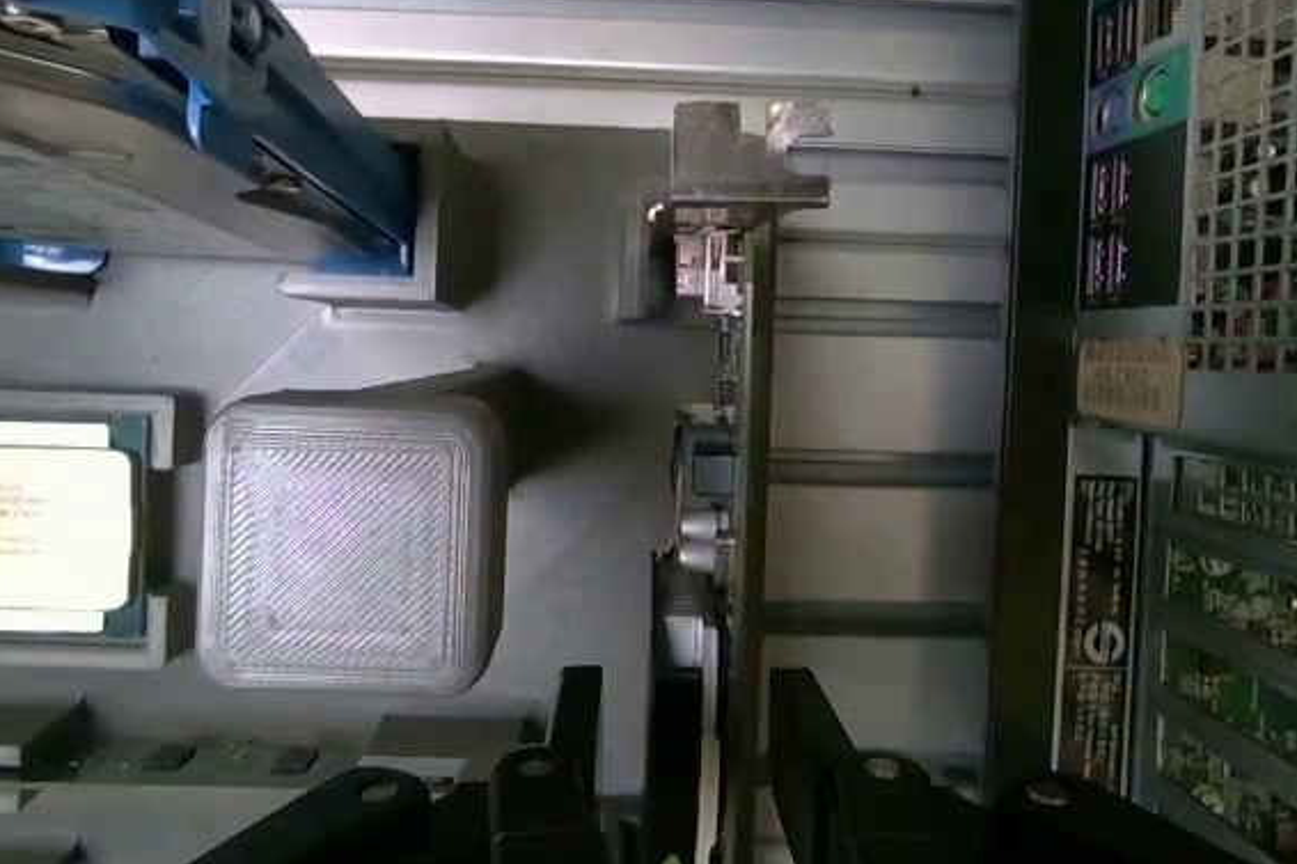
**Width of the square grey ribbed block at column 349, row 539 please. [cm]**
2.9 centimetres

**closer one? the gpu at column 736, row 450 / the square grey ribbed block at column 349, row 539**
the square grey ribbed block

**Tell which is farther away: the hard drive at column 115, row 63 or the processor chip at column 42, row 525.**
the processor chip

